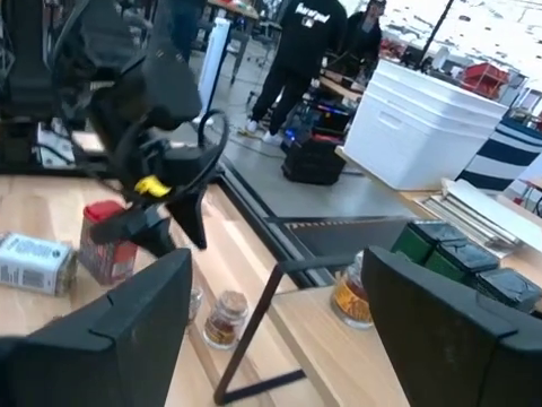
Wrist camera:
* **pixel x=122, y=328 z distance from camera:** 6 centimetres
* **pixel x=7, y=214-pixel x=466, y=74 closer to camera:** pixel x=7, y=214
* **estimated depth of pixel x=73, y=268:** 41 centimetres
